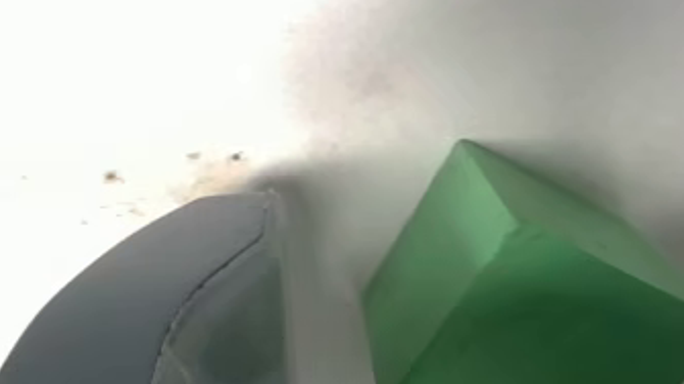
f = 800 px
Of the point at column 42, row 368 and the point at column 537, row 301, the point at column 42, row 368 is higher.
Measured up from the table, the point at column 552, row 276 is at 0.040 metres.
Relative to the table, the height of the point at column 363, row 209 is 0.000 metres.
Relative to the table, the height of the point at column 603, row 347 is 0.040 metres.
